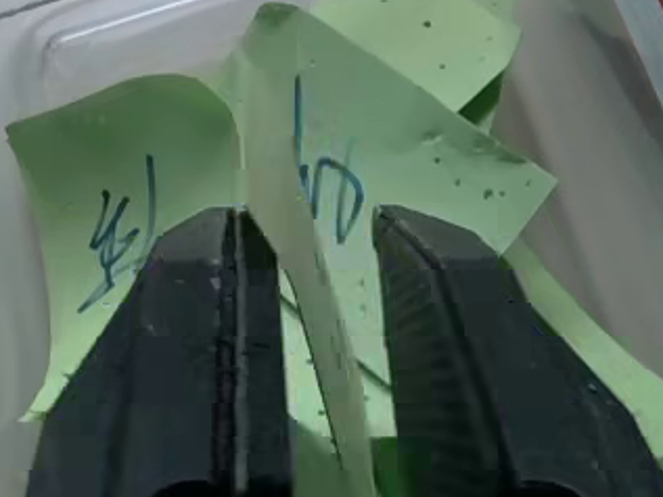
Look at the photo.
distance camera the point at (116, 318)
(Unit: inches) 2.8
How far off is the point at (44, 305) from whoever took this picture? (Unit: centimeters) 17.2
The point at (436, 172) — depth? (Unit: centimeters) 16.0
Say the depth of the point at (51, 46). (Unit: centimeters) 18.9
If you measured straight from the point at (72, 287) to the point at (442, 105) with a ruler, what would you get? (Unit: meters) 0.082
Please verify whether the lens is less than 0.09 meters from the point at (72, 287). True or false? False.
